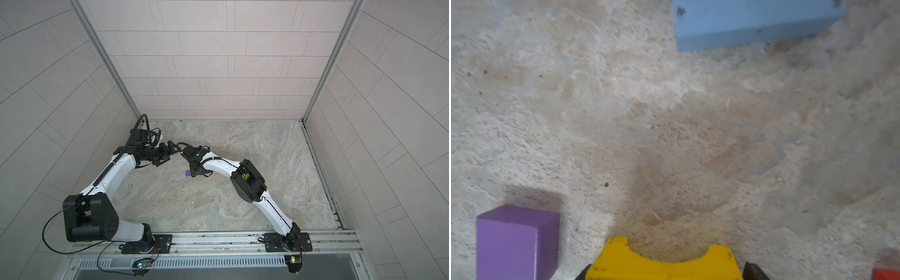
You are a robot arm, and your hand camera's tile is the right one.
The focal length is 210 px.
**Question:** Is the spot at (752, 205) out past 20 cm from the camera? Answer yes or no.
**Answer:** no

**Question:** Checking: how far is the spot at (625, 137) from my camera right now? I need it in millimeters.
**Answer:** ~97 mm

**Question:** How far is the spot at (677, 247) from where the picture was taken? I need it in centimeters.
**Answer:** ~9.8 cm

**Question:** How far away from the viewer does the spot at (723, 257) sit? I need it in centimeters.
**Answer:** ~8.7 cm

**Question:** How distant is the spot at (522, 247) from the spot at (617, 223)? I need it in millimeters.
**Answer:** ~40 mm

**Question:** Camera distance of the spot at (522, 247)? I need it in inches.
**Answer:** ~3.3 in

